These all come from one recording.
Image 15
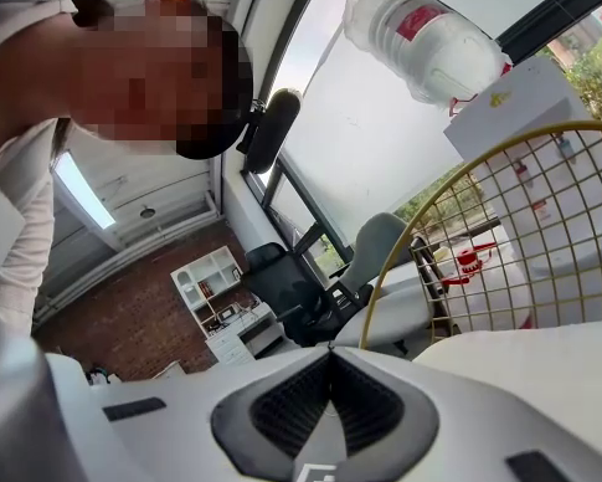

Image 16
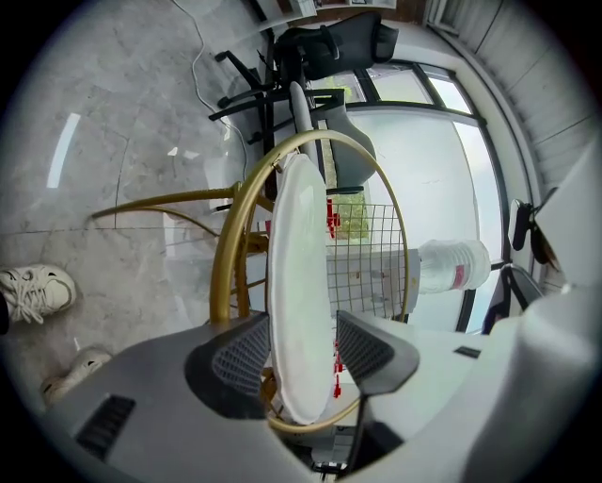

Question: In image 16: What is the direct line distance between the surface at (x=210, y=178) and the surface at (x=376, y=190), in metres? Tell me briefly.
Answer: roughly 1.22 m

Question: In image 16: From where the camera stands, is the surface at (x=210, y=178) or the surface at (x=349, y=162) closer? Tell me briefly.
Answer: The surface at (x=210, y=178), I think.

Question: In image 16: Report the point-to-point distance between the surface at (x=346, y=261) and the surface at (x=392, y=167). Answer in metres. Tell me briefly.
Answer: 1.11 m or so.

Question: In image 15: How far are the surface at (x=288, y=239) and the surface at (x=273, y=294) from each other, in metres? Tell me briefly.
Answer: ~1.33 m

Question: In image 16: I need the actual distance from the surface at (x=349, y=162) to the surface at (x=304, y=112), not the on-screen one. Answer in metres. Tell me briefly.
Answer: Roughly 0.43 m.

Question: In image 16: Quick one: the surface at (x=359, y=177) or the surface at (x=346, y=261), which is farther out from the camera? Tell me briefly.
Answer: I'd go with the surface at (x=359, y=177).

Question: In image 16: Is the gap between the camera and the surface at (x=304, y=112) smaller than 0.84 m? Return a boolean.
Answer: True

